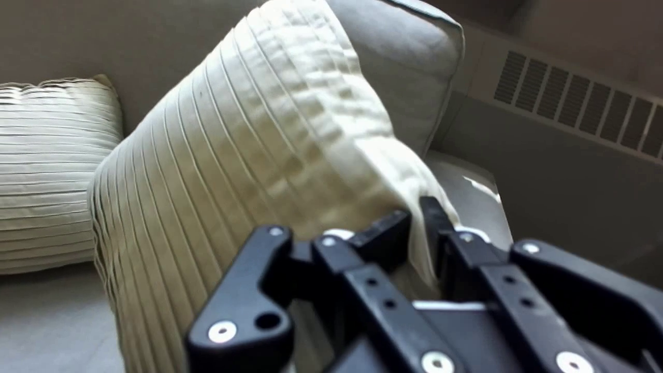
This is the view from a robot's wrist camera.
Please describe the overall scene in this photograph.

A black mechanical gripper is holding the corner of a cream-coloured pillow with pleated lines across its cover. Another pillow of similar appearance rests to the left on a grey upholstered seat. A slatted vent is visible in the background at the upper right.

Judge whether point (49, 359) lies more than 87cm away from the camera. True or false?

False.

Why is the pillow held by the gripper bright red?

The pillow held by the gripper is not red; it is cream-coloured.

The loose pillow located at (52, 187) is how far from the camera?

46.7cm.

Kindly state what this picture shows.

The picture shows a black gripper grasping a pale, pleated pillow on a grey sofa, with a second pillow nearby.

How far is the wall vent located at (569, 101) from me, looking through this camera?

82.5cm.

